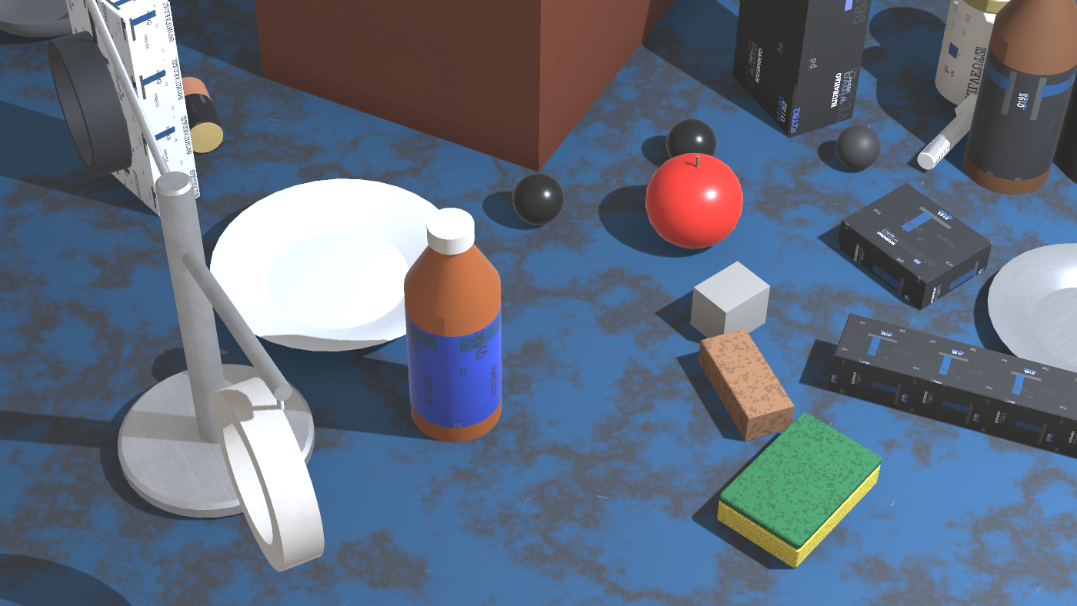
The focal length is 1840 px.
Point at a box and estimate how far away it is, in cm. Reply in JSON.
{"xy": [745, 384], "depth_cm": 126.5}
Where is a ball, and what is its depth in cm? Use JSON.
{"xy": [538, 198], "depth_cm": 138.7}
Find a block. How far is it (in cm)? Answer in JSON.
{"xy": [729, 302], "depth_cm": 130.3}
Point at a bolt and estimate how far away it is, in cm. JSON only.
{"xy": [948, 134], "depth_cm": 146.9}
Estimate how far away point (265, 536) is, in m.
1.060
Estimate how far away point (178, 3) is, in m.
1.619
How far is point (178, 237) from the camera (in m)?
1.104
